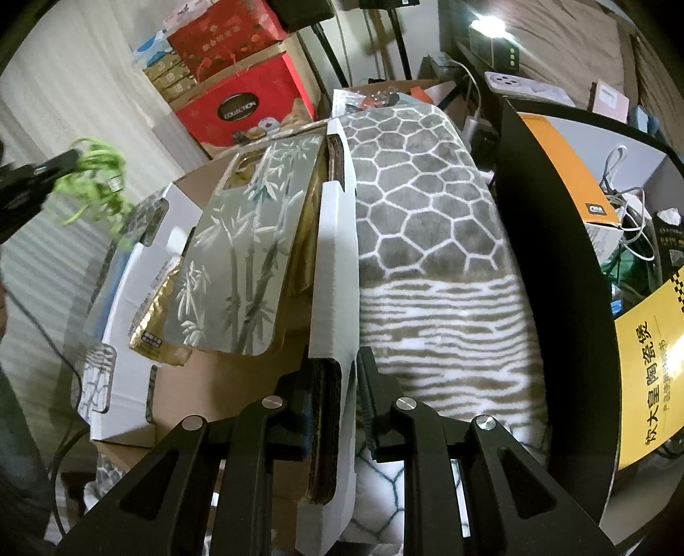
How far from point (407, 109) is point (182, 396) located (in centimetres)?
37.3

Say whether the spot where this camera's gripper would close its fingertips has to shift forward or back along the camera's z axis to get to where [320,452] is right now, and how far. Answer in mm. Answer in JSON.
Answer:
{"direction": "back", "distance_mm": 47}

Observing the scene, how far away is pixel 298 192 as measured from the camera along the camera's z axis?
0.14 meters

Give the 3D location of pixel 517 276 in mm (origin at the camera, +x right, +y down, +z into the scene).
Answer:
(116, -4, 139)

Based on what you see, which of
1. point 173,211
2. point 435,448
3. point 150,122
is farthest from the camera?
point 150,122

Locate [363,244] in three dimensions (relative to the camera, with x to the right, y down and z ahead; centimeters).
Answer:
(1.9, -2.8, 18.7)

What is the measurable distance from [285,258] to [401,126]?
0.730ft

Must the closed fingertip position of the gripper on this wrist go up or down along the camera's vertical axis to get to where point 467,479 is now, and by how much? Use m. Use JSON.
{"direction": "down", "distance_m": 0.021}

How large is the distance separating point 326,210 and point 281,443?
0.10m

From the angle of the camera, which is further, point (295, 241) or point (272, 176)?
point (272, 176)

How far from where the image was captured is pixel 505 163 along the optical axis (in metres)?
0.19

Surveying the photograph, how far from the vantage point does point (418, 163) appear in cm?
20.9

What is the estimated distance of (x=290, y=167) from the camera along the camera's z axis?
6.13 inches

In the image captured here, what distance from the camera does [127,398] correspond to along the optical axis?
0.14 metres

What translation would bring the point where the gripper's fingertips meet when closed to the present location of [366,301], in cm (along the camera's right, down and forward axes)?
(1.8, -2.6, 3.6)

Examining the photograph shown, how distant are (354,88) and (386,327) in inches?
27.59

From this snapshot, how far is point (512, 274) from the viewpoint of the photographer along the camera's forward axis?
141 mm

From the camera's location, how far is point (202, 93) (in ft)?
1.59

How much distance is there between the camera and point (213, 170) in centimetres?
21.1

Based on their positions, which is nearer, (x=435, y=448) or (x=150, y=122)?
(x=435, y=448)

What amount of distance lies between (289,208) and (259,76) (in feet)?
1.88

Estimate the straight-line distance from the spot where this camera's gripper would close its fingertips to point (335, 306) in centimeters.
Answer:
3.9

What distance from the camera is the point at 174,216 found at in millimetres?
219

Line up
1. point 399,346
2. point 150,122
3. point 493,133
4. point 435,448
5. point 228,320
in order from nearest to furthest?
1. point 435,448
2. point 228,320
3. point 399,346
4. point 493,133
5. point 150,122

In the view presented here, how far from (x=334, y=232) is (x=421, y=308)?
73mm

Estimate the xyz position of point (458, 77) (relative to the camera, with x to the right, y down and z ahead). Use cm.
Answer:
(35.3, -59.3, 51.8)

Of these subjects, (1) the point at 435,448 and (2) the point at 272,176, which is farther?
(2) the point at 272,176
